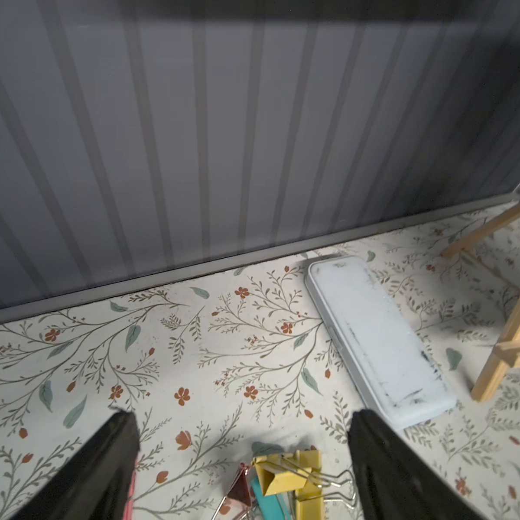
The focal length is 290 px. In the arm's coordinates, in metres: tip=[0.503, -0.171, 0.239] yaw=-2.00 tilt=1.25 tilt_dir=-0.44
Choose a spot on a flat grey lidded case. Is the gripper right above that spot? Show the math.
Flat grey lidded case: at (376, 342)
Where the gripper would land: (235, 506)
Gap right in the image ~ 0.160 m
Gap up in the image ~ 0.137 m
Image right, in the arm's axes = (cos(yaw), sin(yaw)) = (cos(-2.00), sin(-2.00)) = (-0.416, -0.909)
Image up, in the arm's axes = (-sin(yaw), cos(yaw)) = (0.909, -0.416)
Move = gap right * image right + gap up * image up = 0.160 * (-0.416, -0.909) + 0.137 * (0.909, -0.416) = (0.058, -0.202) m
Target = tip + move = (0.503, -0.171) + (0.058, -0.202) = (0.561, -0.373) m
Length of the move = sqrt(0.058**2 + (-0.202)**2) = 0.210 m
Lined up (within 0.02 m)? 0.210 >= 0.02, so no
